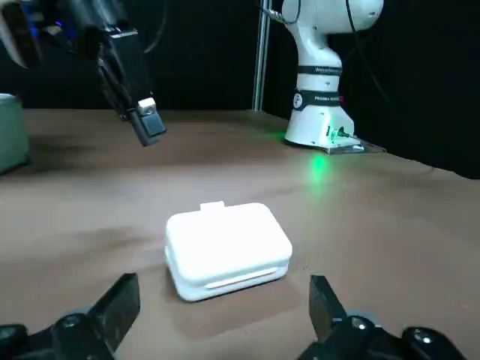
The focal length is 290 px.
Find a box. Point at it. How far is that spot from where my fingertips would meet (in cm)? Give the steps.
Where the fingertips would meet: at (225, 278), depth ≈ 15.6 cm
Box: at (226, 249), depth ≈ 25.0 cm
Forward = object depth − fingertip depth = 25.0 − 15.6 = 9.4 cm
Right of the fingertips ≈ -0.4 cm
Down from the fingertips ≈ 0.5 cm
Distance = √(forward² + right² + down²) = √(9.4² + (-0.4)² + 0.5²) = 9.4 cm
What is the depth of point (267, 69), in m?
1.343
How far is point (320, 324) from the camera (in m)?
0.117
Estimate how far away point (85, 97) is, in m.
1.127
